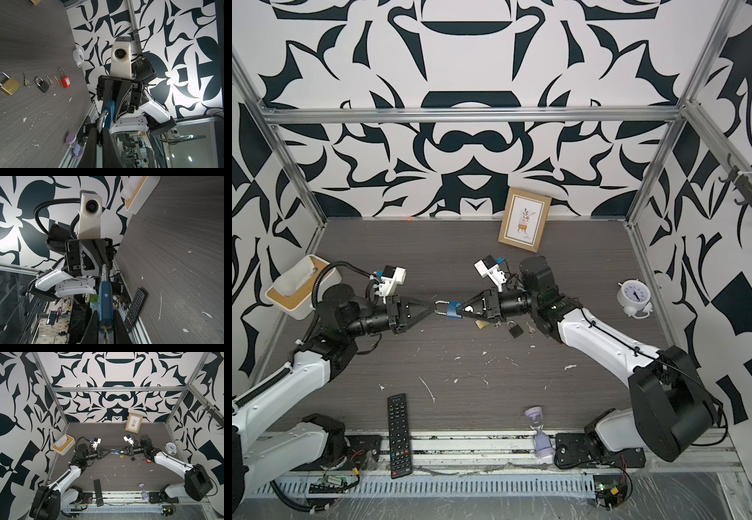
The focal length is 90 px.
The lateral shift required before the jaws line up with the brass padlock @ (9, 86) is 8.2 inches left.
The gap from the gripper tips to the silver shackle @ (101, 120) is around 0.5 inches.
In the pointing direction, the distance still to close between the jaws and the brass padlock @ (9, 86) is 5.3 inches.
